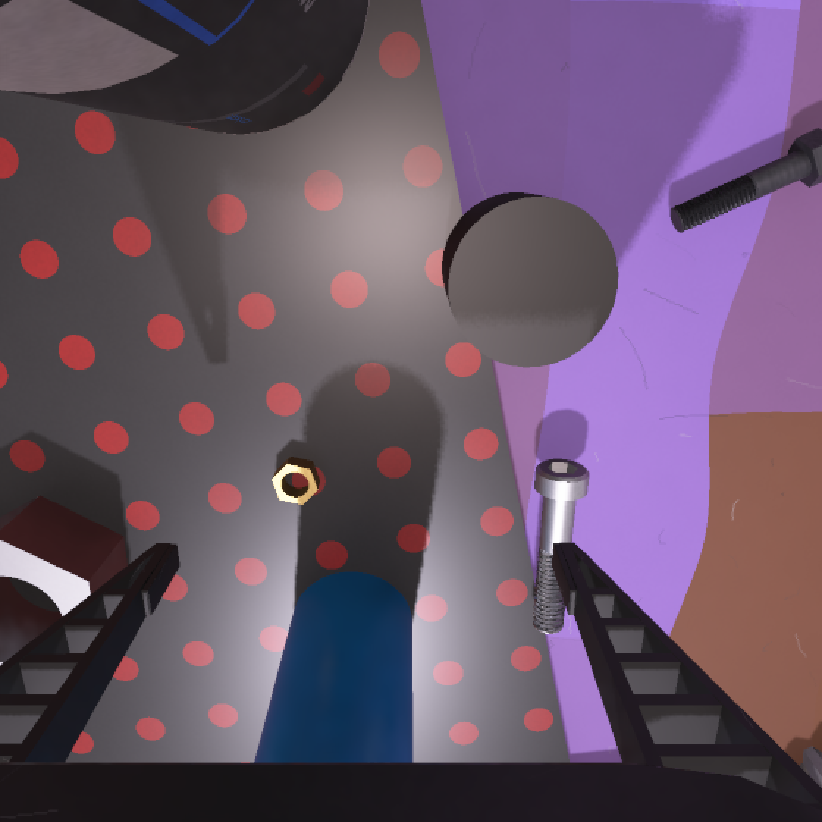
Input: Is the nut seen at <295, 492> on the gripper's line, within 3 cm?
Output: yes
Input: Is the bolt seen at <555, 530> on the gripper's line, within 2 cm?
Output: no
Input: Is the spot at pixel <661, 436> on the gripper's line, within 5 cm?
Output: no
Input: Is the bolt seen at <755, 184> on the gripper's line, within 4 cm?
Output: no
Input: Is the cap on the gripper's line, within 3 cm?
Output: no
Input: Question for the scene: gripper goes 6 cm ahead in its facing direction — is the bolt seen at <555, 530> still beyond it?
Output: no
